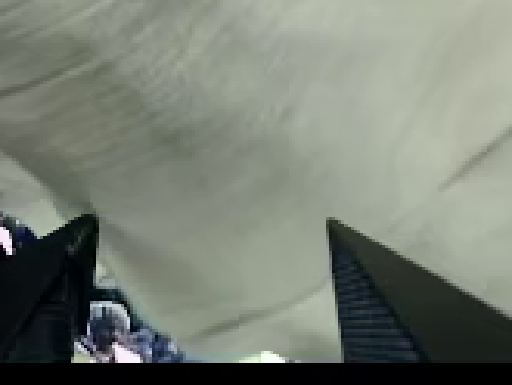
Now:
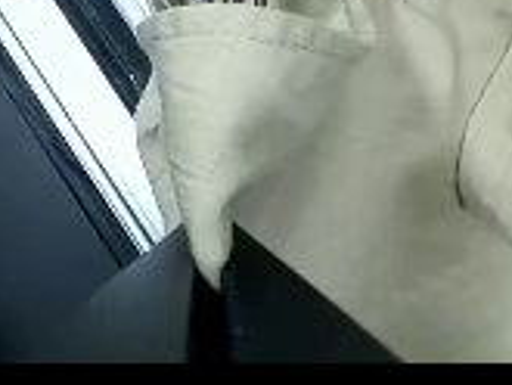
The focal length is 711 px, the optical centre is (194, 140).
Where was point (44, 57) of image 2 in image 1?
out of view
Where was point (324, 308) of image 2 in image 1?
on the gripper
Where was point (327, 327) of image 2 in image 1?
on the gripper
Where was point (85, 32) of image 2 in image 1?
out of view
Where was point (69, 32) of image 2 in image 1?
out of view
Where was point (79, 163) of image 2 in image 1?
out of view
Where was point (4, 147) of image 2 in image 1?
out of view
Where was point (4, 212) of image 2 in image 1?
out of view
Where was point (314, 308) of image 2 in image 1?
on the gripper
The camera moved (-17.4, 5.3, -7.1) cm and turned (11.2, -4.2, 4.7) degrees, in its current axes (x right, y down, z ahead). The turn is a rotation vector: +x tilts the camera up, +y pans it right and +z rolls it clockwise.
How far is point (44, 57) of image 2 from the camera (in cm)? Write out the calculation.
In image 1: out of view, so can't triangulate
Estimated depth ≈ 42.9 cm
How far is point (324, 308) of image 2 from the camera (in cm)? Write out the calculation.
In image 1: it moves with the camera, so can't triangulate
Estimated depth ≈ 14.4 cm
